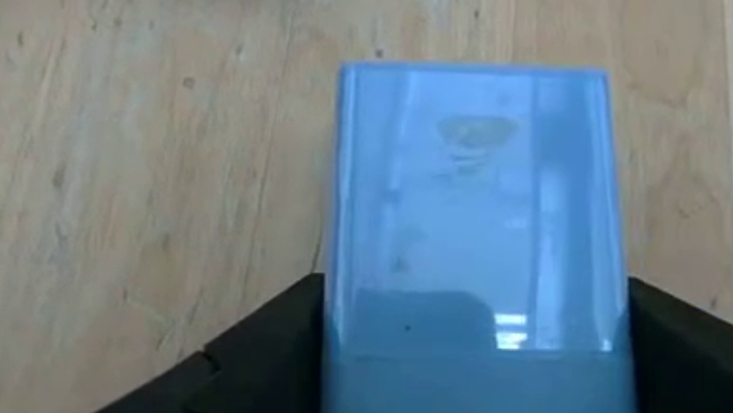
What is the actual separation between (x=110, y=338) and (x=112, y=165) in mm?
31

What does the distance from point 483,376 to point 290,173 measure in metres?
0.05

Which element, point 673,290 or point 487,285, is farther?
point 673,290

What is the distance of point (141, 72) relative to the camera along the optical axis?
0.12m

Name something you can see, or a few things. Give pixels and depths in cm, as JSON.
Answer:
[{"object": "block", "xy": [478, 237], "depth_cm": 8.6}]

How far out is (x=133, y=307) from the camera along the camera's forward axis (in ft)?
0.36

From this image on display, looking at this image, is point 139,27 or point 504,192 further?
point 139,27

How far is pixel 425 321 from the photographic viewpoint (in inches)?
3.27

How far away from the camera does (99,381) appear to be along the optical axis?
10.5 centimetres

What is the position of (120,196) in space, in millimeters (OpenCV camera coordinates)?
(-44, -2, 114)

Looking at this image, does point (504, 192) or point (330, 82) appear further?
point (330, 82)

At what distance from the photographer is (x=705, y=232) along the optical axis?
0.11m

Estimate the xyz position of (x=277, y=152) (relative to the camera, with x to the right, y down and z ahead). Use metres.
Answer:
(-0.016, -0.010, 0.116)

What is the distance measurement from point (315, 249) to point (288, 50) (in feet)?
0.13

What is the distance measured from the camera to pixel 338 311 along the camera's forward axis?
85 mm

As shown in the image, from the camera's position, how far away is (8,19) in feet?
0.40

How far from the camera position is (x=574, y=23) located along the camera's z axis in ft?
0.40
